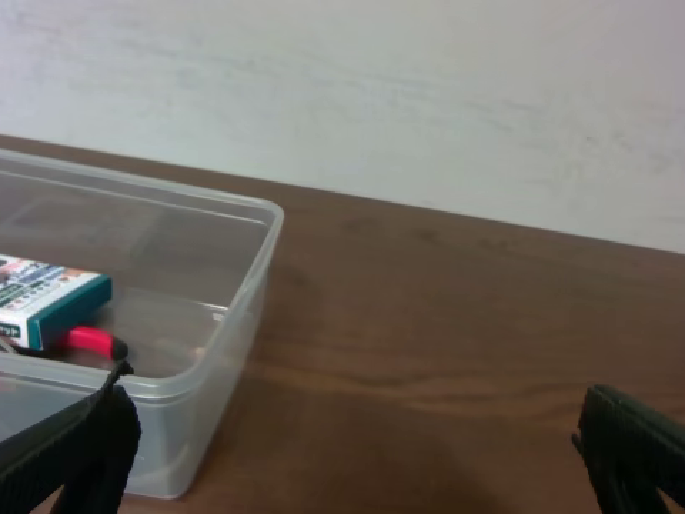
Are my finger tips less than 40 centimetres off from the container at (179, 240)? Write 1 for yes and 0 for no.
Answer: 1
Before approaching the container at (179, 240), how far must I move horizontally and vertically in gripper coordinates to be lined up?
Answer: left 13.5 centimetres, down 6.5 centimetres
